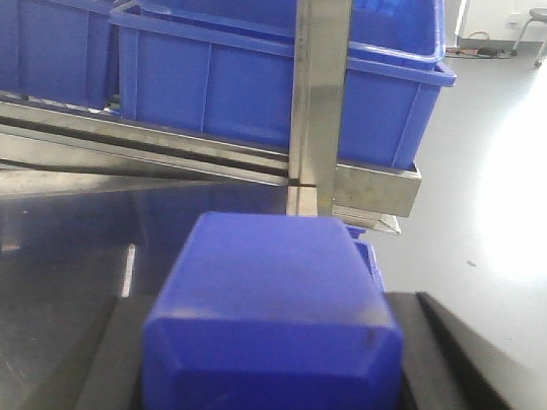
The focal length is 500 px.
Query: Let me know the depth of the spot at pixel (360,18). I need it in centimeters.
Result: The spot at pixel (360,18) has a depth from the camera of 95.1 cm.
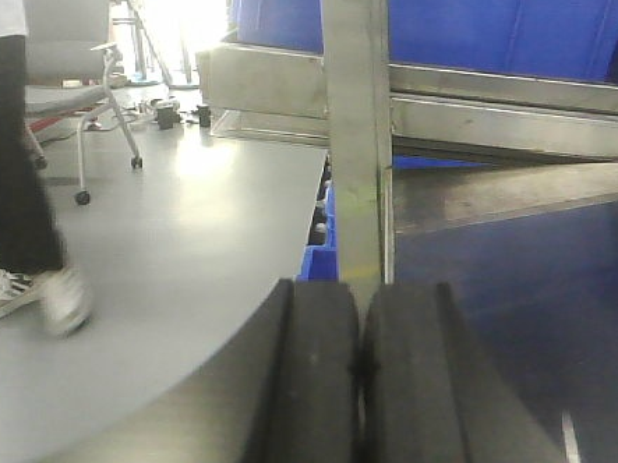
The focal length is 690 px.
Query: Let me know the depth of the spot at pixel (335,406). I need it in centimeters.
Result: The spot at pixel (335,406) has a depth from the camera of 8.7 cm.
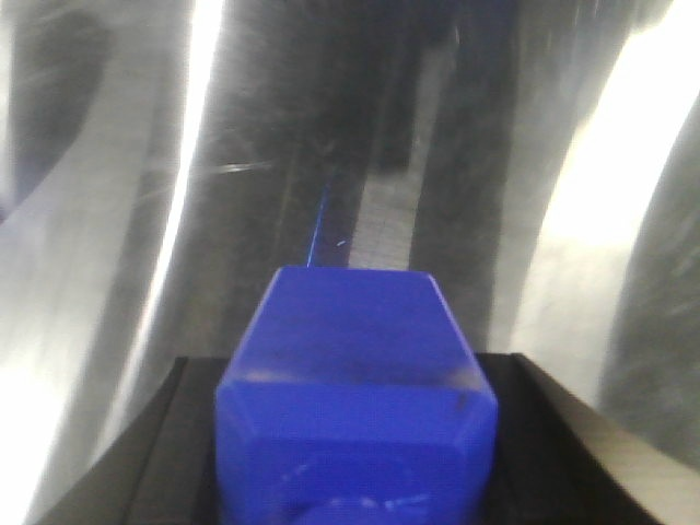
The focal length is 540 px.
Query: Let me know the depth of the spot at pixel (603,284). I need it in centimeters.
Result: The spot at pixel (603,284) has a depth from the camera of 23.1 cm.
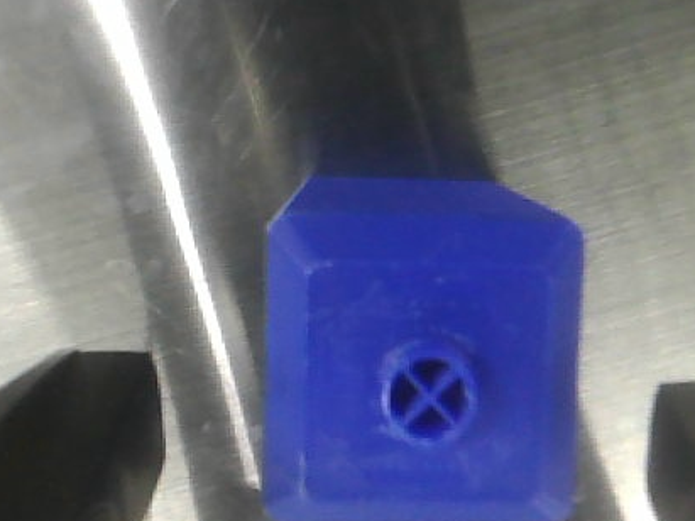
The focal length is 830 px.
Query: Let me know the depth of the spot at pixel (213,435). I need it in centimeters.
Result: The spot at pixel (213,435) has a depth from the camera of 18.5 cm.
